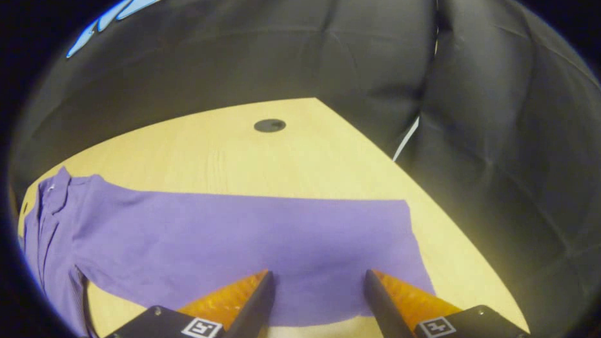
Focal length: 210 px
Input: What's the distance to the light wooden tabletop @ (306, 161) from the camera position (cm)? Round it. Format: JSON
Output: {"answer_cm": 25}
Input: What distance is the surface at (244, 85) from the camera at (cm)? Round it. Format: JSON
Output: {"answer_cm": 42}
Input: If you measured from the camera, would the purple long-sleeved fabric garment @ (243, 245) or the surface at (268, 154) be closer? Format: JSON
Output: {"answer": "purple long-sleeved fabric garment @ (243, 245)"}
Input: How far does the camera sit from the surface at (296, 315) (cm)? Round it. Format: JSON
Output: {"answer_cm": 10}
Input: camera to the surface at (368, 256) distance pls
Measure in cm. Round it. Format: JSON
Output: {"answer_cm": 14}
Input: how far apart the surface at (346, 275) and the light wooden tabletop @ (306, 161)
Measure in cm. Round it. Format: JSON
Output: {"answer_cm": 16}
